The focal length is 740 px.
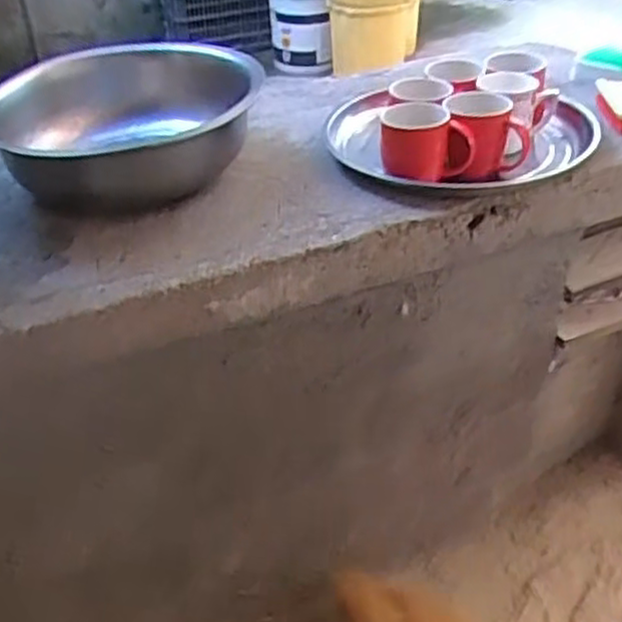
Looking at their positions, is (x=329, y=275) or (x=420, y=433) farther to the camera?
(x=420, y=433)

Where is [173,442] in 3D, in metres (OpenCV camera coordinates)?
(-0.170, 0.162, 0.902)

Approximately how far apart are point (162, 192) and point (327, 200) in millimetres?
194

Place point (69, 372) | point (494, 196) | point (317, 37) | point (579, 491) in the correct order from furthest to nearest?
point (317, 37) → point (579, 491) → point (494, 196) → point (69, 372)

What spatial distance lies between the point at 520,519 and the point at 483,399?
0.395 m

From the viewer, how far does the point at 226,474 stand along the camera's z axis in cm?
97.4

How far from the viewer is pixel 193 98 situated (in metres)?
0.984

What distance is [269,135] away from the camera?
1021mm

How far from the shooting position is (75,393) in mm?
789

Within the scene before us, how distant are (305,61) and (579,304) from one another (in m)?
1.970

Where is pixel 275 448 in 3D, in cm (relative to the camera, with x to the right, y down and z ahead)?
(-4.7, 18.3, 97.8)

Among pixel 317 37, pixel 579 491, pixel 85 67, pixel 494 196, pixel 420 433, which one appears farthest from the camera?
pixel 317 37

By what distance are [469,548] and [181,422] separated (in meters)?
0.689

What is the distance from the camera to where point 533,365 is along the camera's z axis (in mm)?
1111

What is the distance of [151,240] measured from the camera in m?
0.831

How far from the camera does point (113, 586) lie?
3.323 feet

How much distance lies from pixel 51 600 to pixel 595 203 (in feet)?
2.914

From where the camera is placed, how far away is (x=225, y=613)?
43.88 inches

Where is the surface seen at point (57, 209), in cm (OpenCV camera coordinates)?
(-29.1, -11.6, 83.7)

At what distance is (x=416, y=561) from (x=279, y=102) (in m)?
0.780

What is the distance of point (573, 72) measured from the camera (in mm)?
1125

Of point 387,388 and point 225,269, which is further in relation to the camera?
point 387,388

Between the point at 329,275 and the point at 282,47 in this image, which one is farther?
the point at 282,47
